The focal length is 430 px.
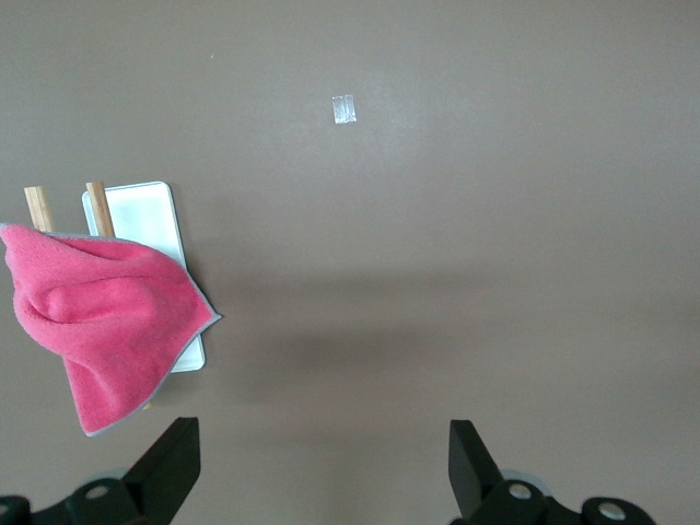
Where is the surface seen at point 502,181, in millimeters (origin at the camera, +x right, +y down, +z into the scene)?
(177, -102, 502)

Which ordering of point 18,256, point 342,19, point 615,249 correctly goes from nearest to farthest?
1. point 18,256
2. point 342,19
3. point 615,249

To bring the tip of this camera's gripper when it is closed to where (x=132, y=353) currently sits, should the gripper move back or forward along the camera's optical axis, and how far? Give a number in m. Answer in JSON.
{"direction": "forward", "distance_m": 0.274}

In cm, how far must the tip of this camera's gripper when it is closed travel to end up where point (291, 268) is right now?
37.4

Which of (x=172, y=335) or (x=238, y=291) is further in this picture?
(x=238, y=291)

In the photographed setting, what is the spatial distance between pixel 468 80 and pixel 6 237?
48.8cm

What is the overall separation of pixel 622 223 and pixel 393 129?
0.987 feet

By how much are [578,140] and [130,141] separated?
527 millimetres

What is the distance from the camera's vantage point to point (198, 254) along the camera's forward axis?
0.526 meters

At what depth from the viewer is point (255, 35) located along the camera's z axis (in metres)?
0.475

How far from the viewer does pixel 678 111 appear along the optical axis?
484 mm

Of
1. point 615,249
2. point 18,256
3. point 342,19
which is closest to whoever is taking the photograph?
point 18,256

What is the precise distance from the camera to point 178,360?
0.543 m

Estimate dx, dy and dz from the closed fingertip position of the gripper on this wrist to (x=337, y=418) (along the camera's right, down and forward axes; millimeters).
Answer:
(-11, 140, 402)

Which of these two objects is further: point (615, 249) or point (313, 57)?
point (615, 249)

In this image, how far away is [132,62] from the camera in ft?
1.584

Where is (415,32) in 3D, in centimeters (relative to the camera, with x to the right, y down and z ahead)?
(6.9, -26.3, 47.2)

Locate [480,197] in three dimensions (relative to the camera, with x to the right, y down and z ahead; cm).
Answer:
(15.2, -8.4, 50.7)

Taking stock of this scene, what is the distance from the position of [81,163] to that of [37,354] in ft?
0.860

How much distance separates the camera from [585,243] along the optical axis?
0.515 metres

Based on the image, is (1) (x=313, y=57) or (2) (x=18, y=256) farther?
(1) (x=313, y=57)

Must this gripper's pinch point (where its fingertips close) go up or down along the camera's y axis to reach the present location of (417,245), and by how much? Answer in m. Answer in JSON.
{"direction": "up", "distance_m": 0.089}

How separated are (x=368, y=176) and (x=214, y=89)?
204mm

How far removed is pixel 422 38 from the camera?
0.474 metres

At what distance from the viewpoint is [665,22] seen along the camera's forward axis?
46.7cm

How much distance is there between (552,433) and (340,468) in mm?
291

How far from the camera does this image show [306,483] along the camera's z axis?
23.08 inches
